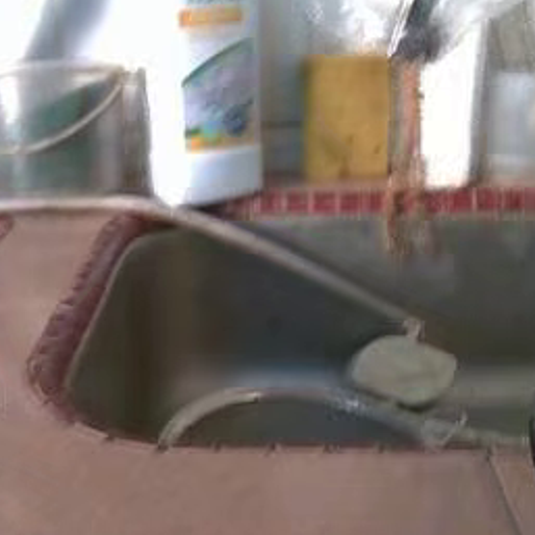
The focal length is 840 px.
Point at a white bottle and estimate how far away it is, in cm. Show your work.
Position in the image: (202, 67)
Edge pixels: (157, 30), (259, 30)
Size in pixels = 259 - 157 = 102 px
Physical size ~ 6.7 cm
Depth = focal length * physical size / size in pixels = 840 * 6.7 / 102 = 55.2 cm
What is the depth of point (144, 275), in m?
0.56
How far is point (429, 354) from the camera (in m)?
0.60
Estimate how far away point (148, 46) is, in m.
0.55
